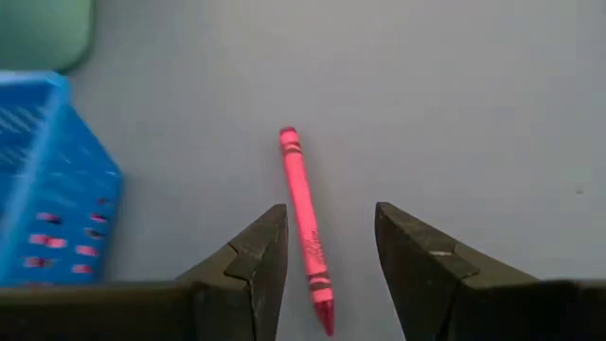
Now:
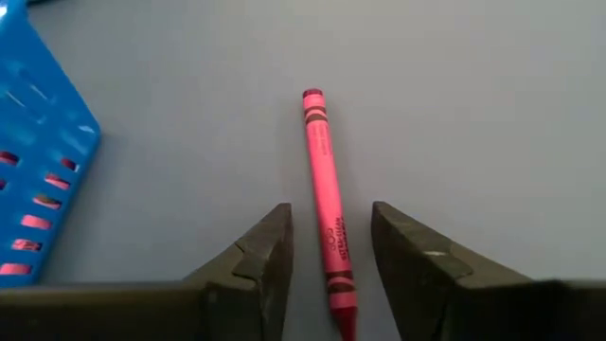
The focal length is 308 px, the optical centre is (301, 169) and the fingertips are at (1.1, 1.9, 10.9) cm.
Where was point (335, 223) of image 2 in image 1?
[311, 236]
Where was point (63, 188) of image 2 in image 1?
[103, 223]
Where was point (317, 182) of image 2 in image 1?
[296, 202]
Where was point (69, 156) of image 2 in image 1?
[103, 196]
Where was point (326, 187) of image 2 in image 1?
[303, 205]
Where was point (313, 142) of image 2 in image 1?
[291, 171]
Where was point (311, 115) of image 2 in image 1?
[287, 149]
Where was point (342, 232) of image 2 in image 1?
[318, 242]
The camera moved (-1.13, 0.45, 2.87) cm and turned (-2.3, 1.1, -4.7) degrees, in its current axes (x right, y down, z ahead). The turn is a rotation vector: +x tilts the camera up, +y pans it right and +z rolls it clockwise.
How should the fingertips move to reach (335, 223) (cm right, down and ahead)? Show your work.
Same point in image 1: (311, 236)
Lens distortion: small
With the camera's turn undone = (311, 236) rotated by (2.3, -1.1, 4.7) degrees = (300, 223)
Disparity in x = 300 - 335 = -35 px
Pixels from centre = 300 - 301 = -1 px
Depth = (focal length × move right - pixels from centre × move ahead) / disparity = (308 × (-1.13) - (-1) × 2.87) / (-35) = (-348.04 - (-2.87)) / (-35) = -345.17 / (-35) = 9.9 cm
Right of the camera = (x - centre x) × depth / focal length = (335 - 301) × 9.9 / 308 = 1.1 cm
Down from the camera = (y - centre y) × depth / focal length = (223 - 169) × 9.9 / 308 = 1.7 cm
Offset = (right, down, depth) - fingertips = (1.1, 1.7, 9.9) - (1.1, 1.9, 10.9) = (0.0, -0.2, -1.0) cm
If I closed now, would that point be between the fingertips? yes
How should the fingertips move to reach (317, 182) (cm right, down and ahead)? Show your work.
Same point in image 1: (296, 202)
Lens distortion: small
With the camera's turn undone = (296, 202) rotated by (2.3, -1.1, 4.7) degrees = (288, 189)
Disparity in x = 288 - 317 = -29 px
Pixels from centre = 288 - 301 = -13 px
Depth = (focal length × move right - pixels from centre × move ahead) / disparity = (308 × (-1.13) - (-13) × 2.87) / (-29) = (-348.04 - (-37.31)) / (-29) = -310.73 / (-29) = 10.7 cm
Right of the camera = (x - centre x) × depth / focal length = (317 - 301) × 10.7 / 308 = 0.6 cm
Down from the camera = (y - centre y) × depth / focal length = (182 - 169) × 10.7 / 308 = 0.5 cm
Offset = (right, down, depth) - fingertips = (0.6, 0.5, 10.7) - (1.1, 1.9, 10.9) = (-0.5, -1.4, -0.2) cm
If I closed now, would that point be between the fingertips? maybe
